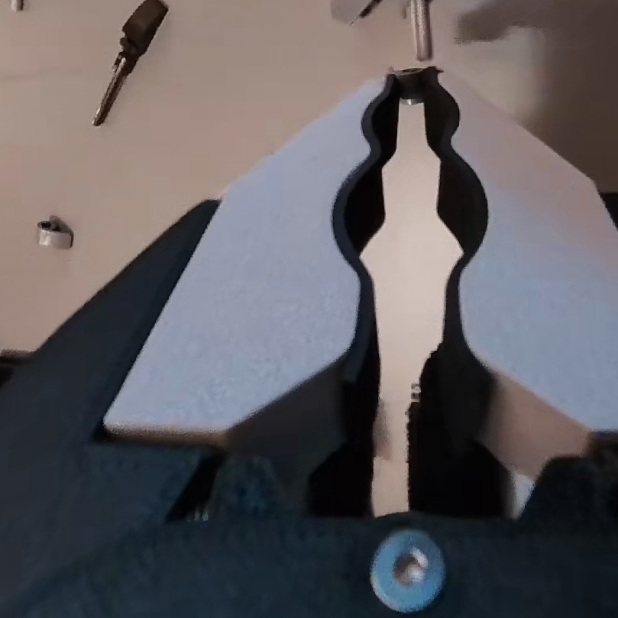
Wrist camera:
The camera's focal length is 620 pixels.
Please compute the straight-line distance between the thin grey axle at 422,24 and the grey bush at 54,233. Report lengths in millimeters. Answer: Just about 196 mm.
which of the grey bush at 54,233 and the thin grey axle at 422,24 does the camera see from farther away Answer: The grey bush, by depth.
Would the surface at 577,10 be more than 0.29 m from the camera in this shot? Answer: no
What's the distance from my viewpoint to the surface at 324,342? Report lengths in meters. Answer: Depth: 0.076 m.
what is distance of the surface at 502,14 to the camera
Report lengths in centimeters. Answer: The surface at 502,14 sits about 15.2 cm away.
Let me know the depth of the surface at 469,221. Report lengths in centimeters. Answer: Approximately 9.5 cm.
